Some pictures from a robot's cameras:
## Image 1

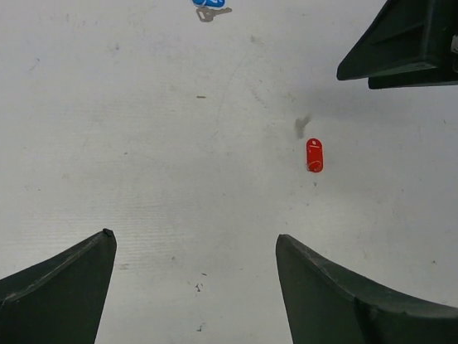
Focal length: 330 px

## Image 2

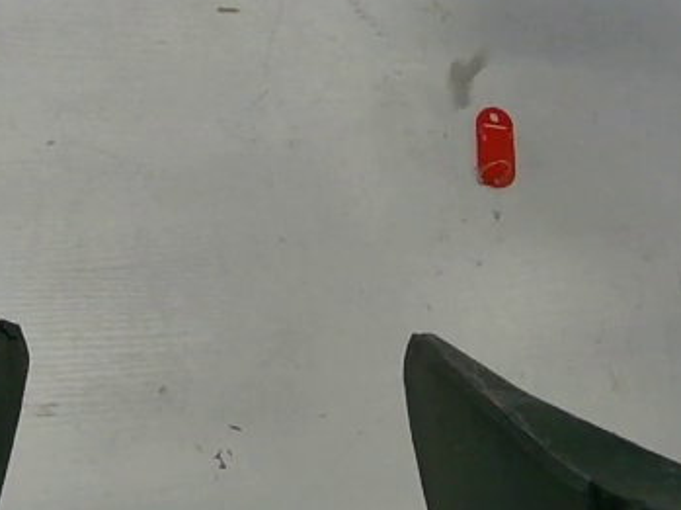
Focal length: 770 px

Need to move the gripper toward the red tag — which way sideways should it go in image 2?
Right

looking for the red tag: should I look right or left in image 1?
Right

